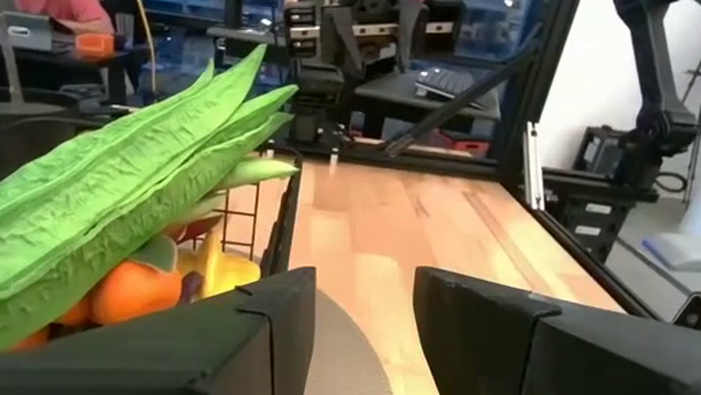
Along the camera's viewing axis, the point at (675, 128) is 32.2 inches out.
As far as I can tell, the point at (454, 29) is 20.4 inches from the camera.
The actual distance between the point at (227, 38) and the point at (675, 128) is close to 41.6 inches.
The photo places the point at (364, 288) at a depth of 18.3 inches.
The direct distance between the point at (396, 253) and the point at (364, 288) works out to 3.7 inches.
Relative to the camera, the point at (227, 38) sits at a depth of 47.7 inches.
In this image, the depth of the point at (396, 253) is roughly 21.4 inches.
